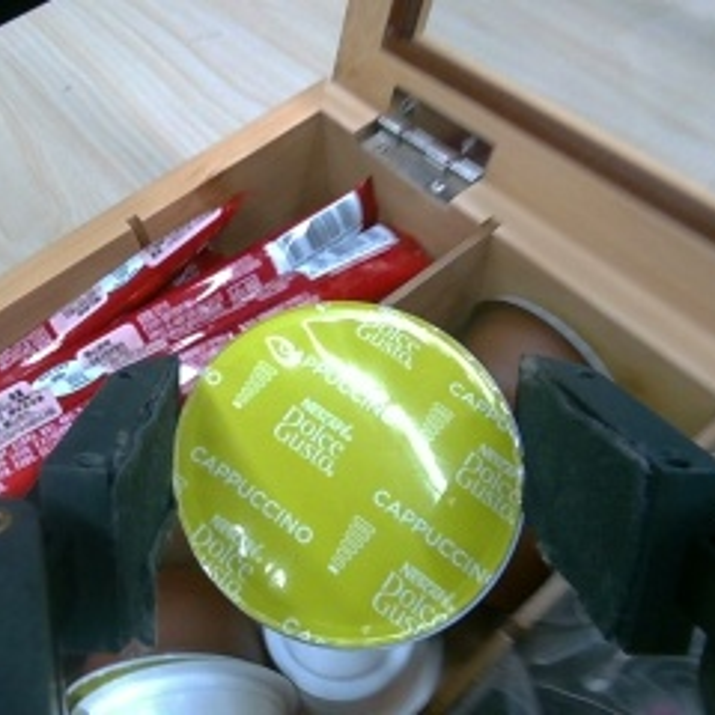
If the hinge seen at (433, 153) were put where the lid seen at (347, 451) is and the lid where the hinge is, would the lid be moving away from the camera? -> Yes.
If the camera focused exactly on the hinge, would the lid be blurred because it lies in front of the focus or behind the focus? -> In front of the focus.
